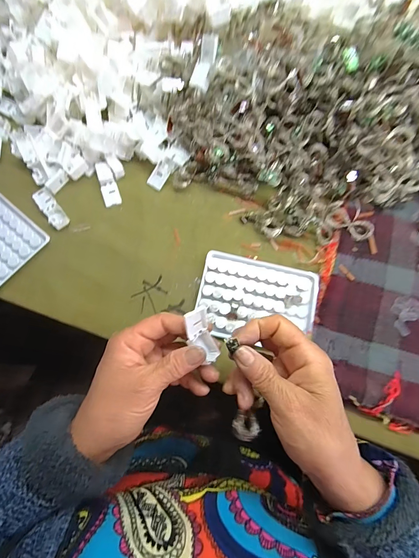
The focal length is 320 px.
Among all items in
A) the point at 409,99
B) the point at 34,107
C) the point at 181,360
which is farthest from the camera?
the point at 34,107

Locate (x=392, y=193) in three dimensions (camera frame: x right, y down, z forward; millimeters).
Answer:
(208, -98, 363)

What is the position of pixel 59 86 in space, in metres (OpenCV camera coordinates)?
(-0.173, -0.222, 0.357)

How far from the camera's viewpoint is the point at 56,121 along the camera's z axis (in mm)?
356

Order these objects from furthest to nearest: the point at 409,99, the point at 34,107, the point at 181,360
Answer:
1. the point at 34,107
2. the point at 409,99
3. the point at 181,360

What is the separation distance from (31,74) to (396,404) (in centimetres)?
53.6

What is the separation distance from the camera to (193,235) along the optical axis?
0.373 meters

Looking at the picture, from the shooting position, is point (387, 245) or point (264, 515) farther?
point (387, 245)

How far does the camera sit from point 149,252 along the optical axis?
14.44 inches

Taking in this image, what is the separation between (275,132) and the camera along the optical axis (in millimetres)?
362

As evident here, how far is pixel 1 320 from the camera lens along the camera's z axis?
67.4 cm

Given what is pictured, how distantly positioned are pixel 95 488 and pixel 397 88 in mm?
475

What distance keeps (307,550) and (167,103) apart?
45.2 cm

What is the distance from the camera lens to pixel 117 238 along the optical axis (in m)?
0.369

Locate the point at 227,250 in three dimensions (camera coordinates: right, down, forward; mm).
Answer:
(21, -33, 370)

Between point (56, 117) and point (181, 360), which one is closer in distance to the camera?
point (181, 360)

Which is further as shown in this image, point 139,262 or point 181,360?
point 139,262

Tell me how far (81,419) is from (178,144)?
1.042ft

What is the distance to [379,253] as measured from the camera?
0.362 m

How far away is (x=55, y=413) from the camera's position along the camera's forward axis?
0.831 feet

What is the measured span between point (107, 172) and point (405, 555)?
1.434 ft

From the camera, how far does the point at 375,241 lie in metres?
0.364

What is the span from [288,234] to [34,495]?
0.346 meters
